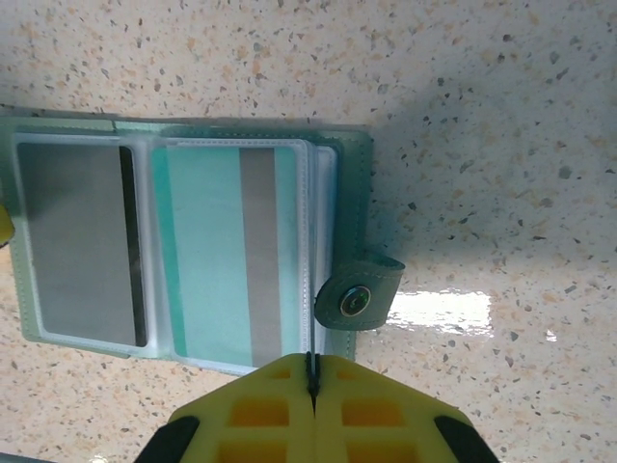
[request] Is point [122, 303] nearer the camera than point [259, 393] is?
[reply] no
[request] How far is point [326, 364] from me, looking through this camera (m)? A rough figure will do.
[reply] 0.08
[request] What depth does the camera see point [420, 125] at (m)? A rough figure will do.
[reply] 0.12
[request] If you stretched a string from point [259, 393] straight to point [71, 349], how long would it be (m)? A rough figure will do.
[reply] 0.17
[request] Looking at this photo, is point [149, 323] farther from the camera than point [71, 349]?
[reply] no
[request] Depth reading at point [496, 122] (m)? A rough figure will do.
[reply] 0.12
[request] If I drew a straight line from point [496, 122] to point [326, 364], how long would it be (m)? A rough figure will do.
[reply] 0.09
